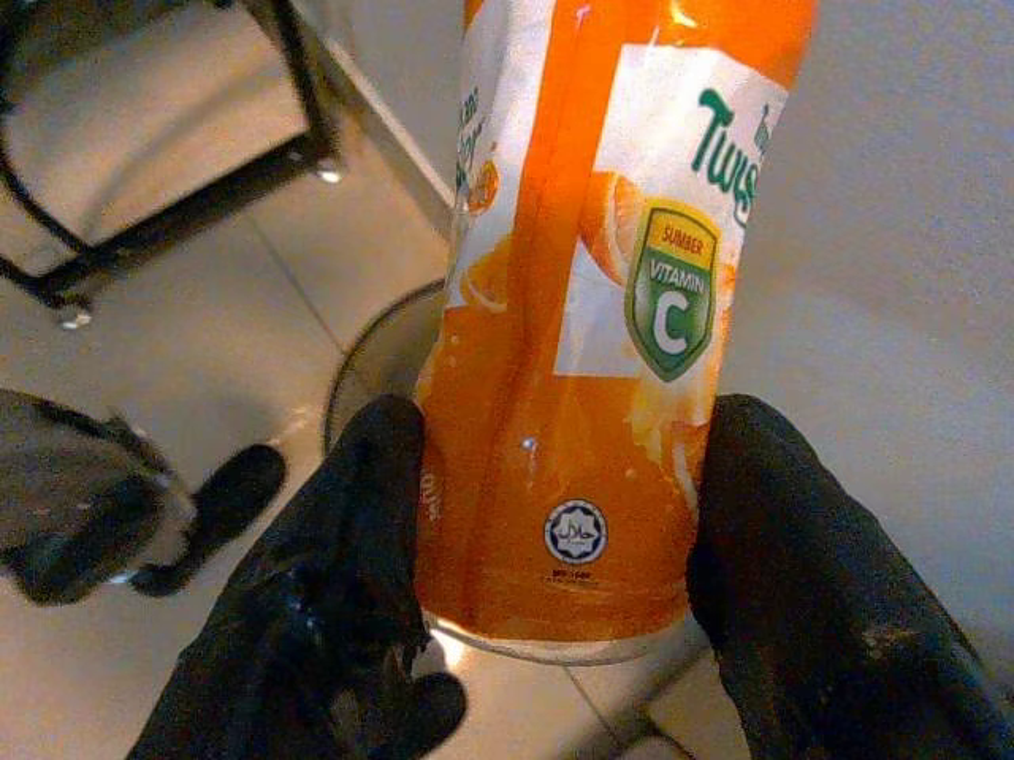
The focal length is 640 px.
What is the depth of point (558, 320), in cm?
7.8
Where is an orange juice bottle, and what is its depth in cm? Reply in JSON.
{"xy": [618, 119], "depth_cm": 7.5}
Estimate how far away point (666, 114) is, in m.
0.07
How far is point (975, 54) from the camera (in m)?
0.19
